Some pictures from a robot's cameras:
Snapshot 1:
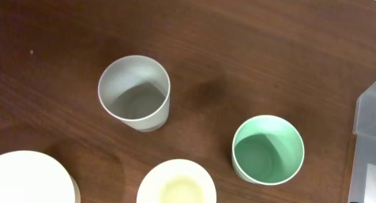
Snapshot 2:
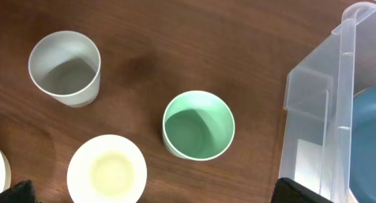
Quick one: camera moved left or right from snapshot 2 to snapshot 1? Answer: Left
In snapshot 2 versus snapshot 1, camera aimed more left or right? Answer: Right
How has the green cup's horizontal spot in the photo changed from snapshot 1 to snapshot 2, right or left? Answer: Left
